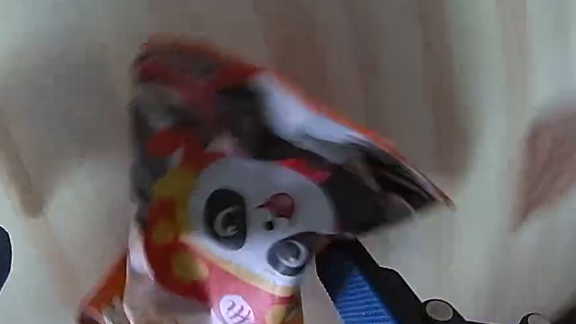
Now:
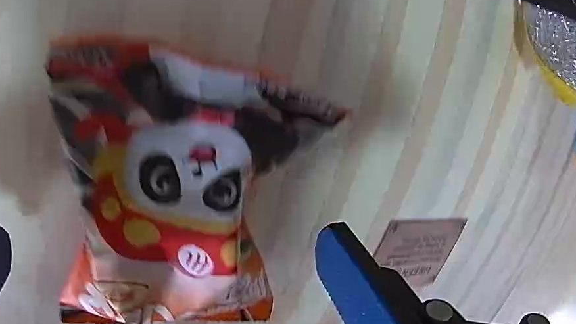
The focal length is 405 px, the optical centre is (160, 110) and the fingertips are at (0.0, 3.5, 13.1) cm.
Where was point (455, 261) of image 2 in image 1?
out of view
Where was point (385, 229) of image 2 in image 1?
[526, 139]
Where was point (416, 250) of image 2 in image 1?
[569, 153]
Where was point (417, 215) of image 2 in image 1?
[558, 94]
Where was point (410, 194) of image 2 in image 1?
[535, 71]
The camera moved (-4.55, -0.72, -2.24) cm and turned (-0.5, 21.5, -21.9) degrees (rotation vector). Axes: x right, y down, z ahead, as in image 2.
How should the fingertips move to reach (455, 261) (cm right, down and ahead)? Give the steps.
Same point in image 1: out of view, so can't triangulate
Depth ≈ 17.5 cm
Right of the camera ≈ 17.0 cm
Down from the camera ≈ 8.7 cm
From the fingertips = (right, down, depth) - fingertips = (17.0, 8.7, 17.5) - (0.0, 3.5, 13.1) = (17.0, 5.2, 4.4) cm
Is that point where the fingertips would close? no
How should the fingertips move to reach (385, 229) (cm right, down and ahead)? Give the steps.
Same point in image 1: (526, 139)
Lens distortion: too large to triangulate
Depth ≈ 14.8 cm
Right of the camera ≈ 9.6 cm
Down from the camera ≈ 5.1 cm
From the fingertips = (right, down, depth) - fingertips = (9.6, 5.1, 14.8) - (0.0, 3.5, 13.1) = (9.6, 1.6, 1.7) cm
Is that point where the fingertips would close? no
